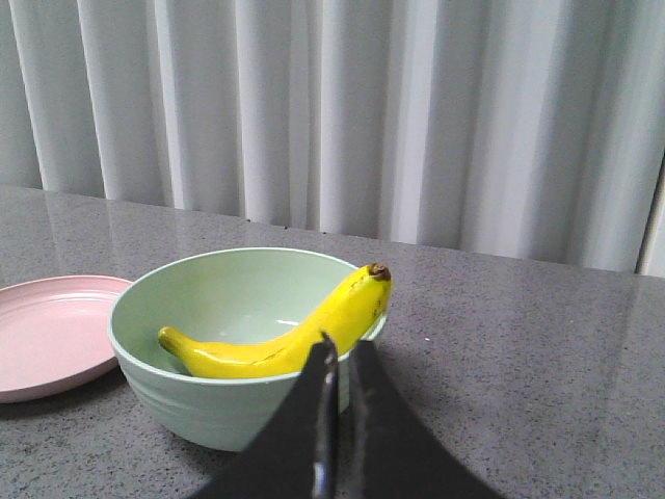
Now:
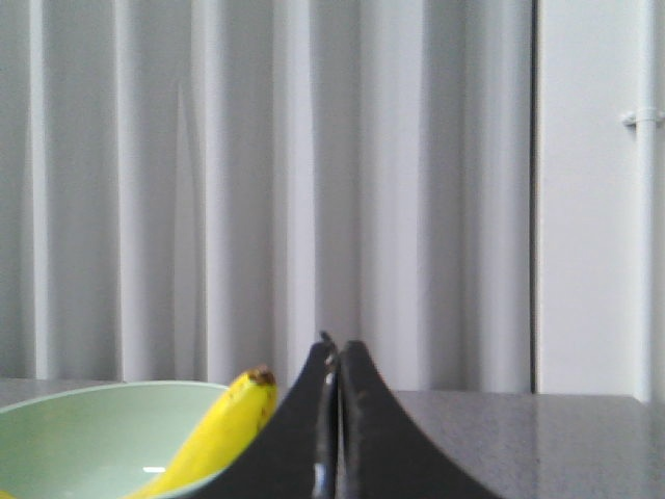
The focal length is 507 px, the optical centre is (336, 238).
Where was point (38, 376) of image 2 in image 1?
[176, 206]
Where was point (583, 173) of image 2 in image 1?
out of view
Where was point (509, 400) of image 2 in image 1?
[609, 279]
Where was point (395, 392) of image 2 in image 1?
[493, 257]
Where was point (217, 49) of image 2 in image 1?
out of view
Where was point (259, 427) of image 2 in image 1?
[375, 315]
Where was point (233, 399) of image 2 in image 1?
[354, 288]
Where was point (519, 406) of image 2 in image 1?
[617, 288]
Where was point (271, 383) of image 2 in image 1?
[387, 278]
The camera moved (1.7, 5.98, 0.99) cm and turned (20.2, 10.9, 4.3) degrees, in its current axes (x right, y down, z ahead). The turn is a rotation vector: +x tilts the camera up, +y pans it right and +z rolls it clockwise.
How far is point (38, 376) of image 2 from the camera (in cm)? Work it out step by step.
Same point in image 1: (176, 206)
Lens distortion: small
Without the rotation = (176, 206) rotated by (-20.2, -10.9, -4.3) degrees = (55, 413)
Parallax in y = 413 - 376 = 37 px
Pixels from centre = 413 - 238 = 175 px
Depth = (focal length · move down - pixels from centre · move ahead) / parallax = (507 · 5.98 - 175 · 0.99) / 37 = (3031.86 - 173.25) / 37 = 2858.61 / 37 = 77.3 cm
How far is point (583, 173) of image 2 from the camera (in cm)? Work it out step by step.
Same point in image 1: out of view, so can't triangulate
Estimated depth ≈ 65.3 cm
